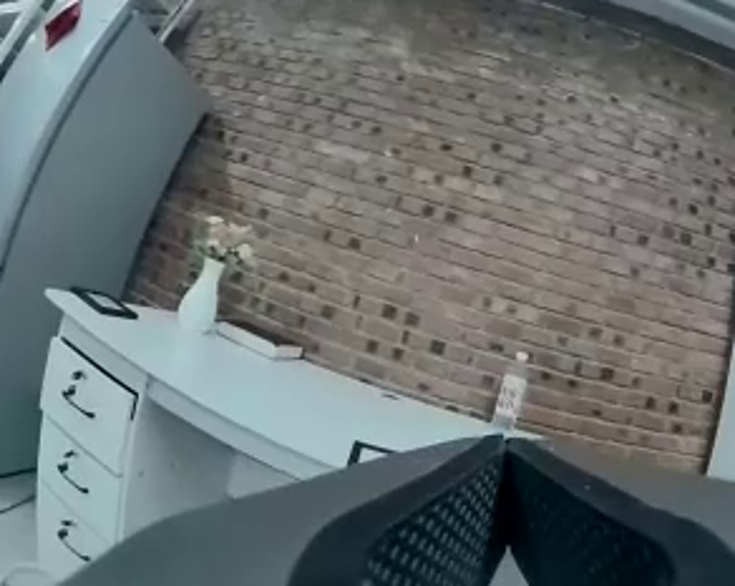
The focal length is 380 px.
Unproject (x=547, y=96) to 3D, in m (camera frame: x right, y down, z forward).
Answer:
(0.628, -0.733, 1.171)

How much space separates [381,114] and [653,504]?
1.456 metres

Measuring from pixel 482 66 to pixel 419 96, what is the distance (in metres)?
0.280

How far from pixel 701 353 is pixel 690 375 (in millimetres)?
87

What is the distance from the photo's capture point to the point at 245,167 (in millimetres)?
1455

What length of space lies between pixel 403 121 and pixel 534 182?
0.528 m

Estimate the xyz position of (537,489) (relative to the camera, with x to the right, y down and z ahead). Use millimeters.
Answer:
(39, 51, 86)

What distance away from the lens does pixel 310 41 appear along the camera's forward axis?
147.3 centimetres

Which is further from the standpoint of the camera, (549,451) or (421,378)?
(421,378)

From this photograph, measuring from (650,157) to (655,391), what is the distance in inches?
33.39

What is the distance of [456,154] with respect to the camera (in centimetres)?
123.6

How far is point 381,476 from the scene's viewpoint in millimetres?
88

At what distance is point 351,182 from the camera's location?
1.328 m

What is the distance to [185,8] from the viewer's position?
1.612 meters

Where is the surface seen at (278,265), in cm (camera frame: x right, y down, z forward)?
(-30.6, -9.0, 136.1)

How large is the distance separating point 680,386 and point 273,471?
129.3 cm

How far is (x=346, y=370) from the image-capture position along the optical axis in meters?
1.251

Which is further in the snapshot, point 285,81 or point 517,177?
point 285,81

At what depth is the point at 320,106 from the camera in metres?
1.406

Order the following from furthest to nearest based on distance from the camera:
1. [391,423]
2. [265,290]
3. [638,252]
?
[265,290]
[638,252]
[391,423]

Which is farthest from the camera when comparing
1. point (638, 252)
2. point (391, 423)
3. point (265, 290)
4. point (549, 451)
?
point (265, 290)

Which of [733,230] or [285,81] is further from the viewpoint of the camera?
[285,81]

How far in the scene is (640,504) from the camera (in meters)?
0.057
